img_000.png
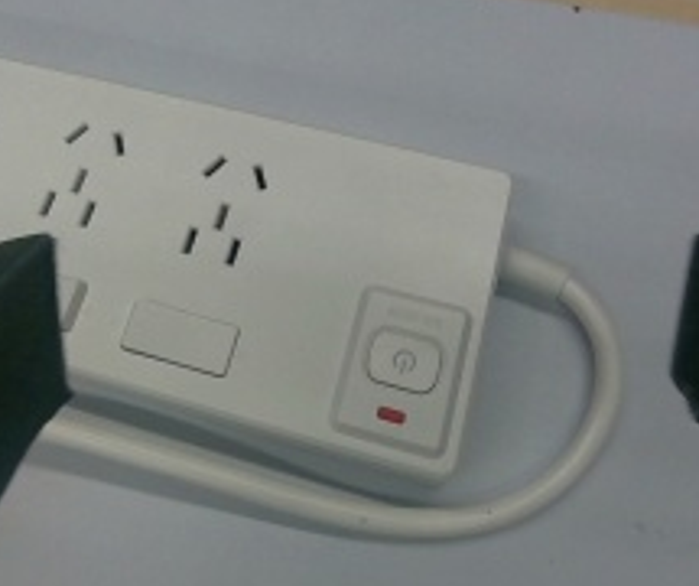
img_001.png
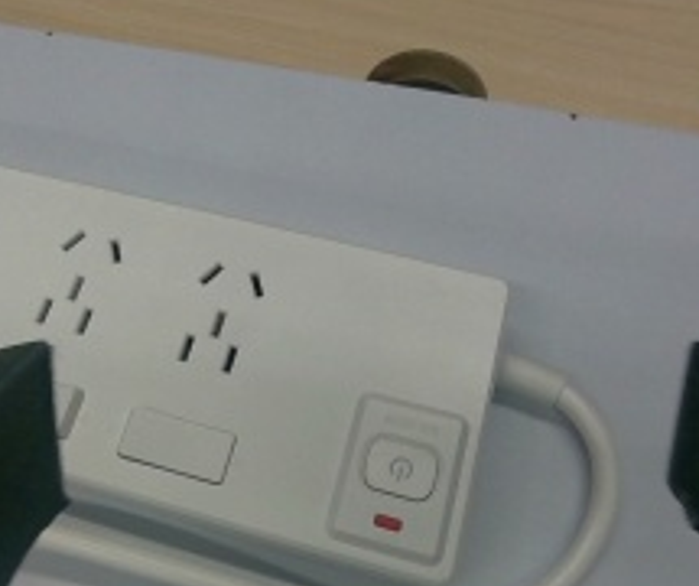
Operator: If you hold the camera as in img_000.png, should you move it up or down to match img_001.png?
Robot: up
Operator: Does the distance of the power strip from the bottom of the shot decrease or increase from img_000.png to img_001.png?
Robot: decrease
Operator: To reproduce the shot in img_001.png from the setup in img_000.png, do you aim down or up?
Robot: up
